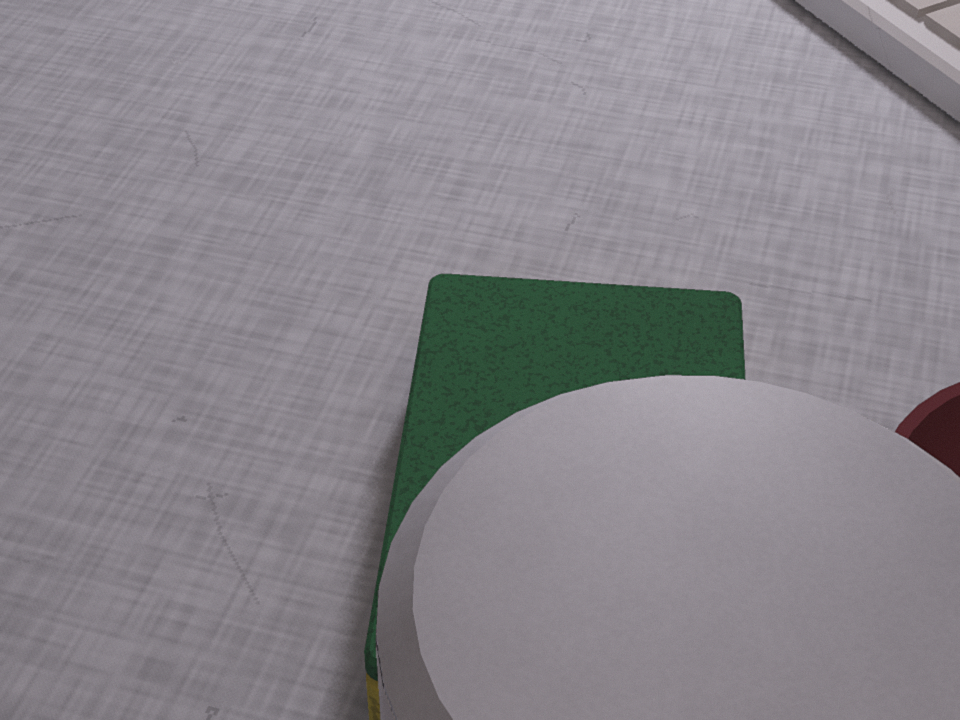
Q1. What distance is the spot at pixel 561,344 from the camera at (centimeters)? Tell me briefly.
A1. Looks like 31.9 cm.

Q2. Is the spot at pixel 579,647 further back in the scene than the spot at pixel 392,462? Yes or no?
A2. no

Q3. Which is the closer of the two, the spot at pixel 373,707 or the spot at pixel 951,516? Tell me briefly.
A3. Closer: the spot at pixel 951,516

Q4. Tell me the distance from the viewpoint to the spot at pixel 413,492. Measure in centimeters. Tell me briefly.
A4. 28.9 cm from the camera.

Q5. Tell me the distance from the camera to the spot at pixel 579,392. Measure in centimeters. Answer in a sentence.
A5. It's roughly 18.7 cm from the lens.

